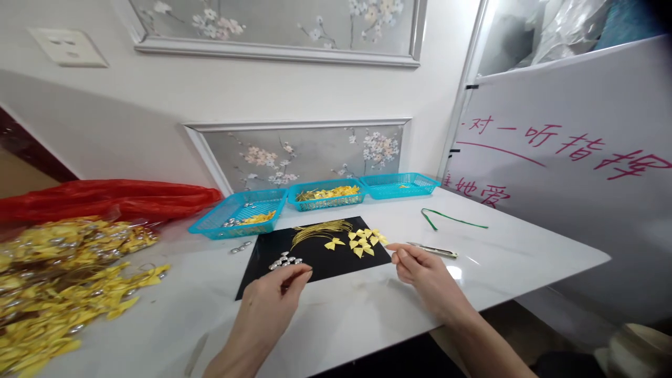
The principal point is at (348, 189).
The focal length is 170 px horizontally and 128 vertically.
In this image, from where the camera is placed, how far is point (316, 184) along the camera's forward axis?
72.6 cm

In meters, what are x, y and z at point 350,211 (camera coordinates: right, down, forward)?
(0.008, 0.097, 0.557)

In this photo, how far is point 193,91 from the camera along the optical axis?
0.46m

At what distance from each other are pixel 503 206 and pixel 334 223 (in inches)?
26.94

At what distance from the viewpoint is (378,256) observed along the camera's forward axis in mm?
363

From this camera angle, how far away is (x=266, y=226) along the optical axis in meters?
0.45

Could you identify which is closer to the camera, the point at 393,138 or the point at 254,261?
the point at 254,261

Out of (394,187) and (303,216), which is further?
(394,187)

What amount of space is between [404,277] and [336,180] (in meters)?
0.55

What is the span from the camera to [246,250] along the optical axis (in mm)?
399

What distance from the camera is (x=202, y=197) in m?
0.54

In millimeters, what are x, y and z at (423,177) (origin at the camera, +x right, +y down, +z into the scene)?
(326, -67, 720)

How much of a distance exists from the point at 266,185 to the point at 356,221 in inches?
16.59

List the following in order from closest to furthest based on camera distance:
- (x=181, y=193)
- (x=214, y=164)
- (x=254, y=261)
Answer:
1. (x=254, y=261)
2. (x=181, y=193)
3. (x=214, y=164)

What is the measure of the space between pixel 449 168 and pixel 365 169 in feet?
1.43

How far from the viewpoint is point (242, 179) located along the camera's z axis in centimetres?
63.6

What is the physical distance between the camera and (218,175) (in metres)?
0.60

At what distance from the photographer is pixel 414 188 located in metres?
0.71

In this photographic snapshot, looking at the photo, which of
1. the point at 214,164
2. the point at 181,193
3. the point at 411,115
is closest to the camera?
the point at 181,193

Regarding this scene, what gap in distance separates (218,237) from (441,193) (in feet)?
2.55

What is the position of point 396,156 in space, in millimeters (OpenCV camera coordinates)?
(219, -199, 756)

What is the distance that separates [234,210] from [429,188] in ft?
2.52
